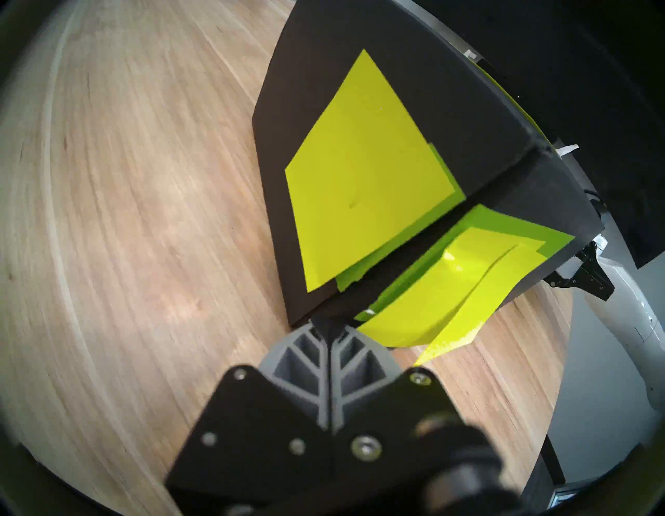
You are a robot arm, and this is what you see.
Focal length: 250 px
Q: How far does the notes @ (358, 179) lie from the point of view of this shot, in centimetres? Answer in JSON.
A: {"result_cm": 10.8}
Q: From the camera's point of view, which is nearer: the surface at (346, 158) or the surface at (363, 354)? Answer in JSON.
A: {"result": "surface at (363, 354)"}
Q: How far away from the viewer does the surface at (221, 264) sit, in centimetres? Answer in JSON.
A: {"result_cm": 16.2}
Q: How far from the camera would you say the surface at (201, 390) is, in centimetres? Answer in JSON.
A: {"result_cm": 12.3}
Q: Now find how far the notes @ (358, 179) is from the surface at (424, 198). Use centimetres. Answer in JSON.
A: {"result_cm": 3.6}
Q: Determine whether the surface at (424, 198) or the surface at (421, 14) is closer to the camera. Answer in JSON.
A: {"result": "surface at (424, 198)"}
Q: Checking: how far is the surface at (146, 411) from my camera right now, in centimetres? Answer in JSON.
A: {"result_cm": 10.5}
